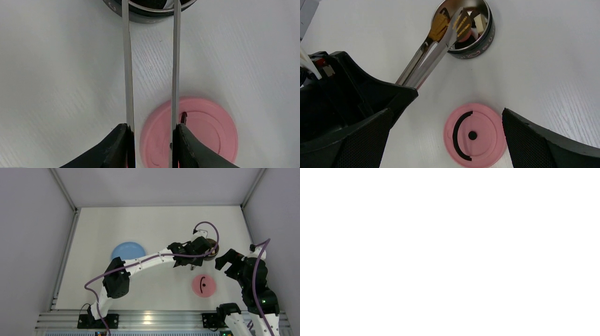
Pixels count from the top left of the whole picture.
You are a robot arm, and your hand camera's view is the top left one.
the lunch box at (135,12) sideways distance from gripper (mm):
16 left
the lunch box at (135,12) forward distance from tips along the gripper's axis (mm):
118
